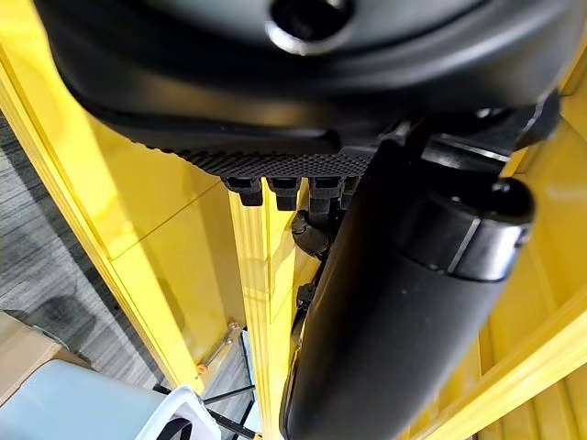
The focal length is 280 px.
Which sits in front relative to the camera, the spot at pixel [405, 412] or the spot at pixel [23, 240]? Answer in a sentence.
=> It's the spot at pixel [405, 412].
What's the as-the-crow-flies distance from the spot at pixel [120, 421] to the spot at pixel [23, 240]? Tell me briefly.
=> Approximately 49 cm.
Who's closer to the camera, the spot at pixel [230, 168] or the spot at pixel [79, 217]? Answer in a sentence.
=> That would be the spot at pixel [230, 168].
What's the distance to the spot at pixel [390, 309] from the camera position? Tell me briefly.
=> Close to 6 cm.
